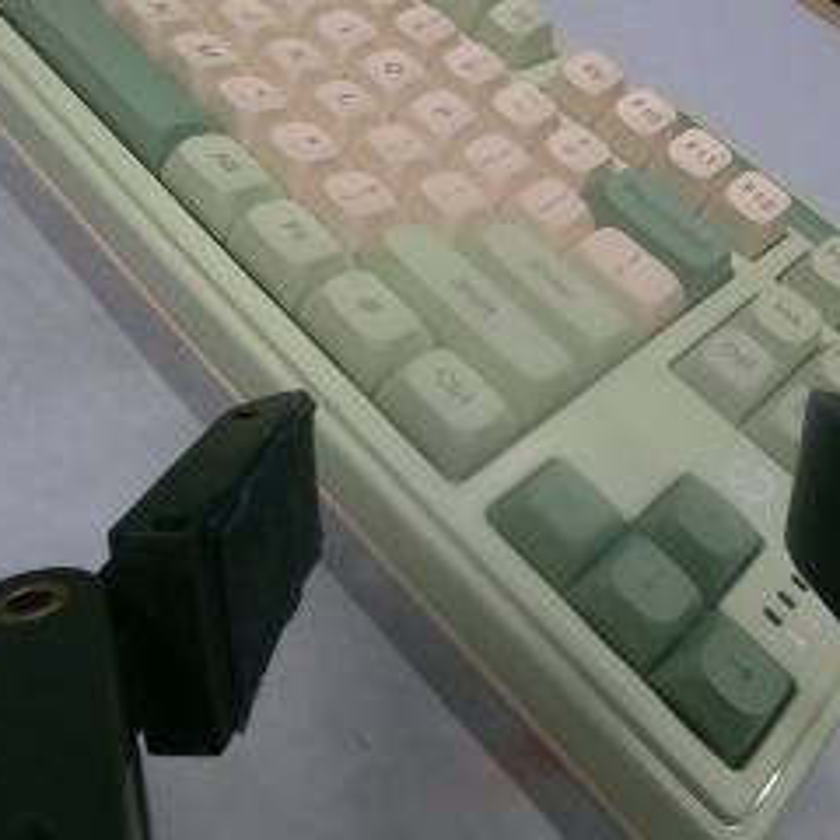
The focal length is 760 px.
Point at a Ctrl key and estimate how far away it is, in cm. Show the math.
Location: (439, 400)
Opposite edges: (407, 368), (488, 454)
Apparent size = sqrt((488 - 407)^2 + (454 - 368)^2) = 118 px
Physical size: about 2.1 cm
Depth = focal length * physical size / apparent size = 760 * 2.1 / 118 = 13.5 cm
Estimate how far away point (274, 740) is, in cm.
12.3
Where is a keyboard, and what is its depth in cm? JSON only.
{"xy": [432, 222], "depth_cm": 16.6}
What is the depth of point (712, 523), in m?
0.136
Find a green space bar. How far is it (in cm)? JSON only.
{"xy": [85, 47], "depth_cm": 16.8}
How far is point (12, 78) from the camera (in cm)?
16.9
